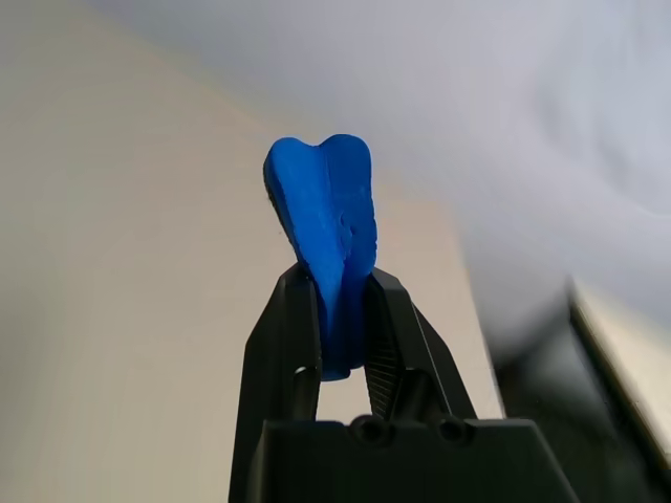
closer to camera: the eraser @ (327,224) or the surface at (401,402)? the surface at (401,402)
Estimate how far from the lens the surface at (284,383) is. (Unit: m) 0.080 metres
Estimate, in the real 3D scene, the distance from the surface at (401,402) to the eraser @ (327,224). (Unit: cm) 5.5 centimetres
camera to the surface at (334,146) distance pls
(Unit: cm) 12.9 centimetres
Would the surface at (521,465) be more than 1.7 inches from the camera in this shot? yes
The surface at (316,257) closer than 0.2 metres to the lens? yes
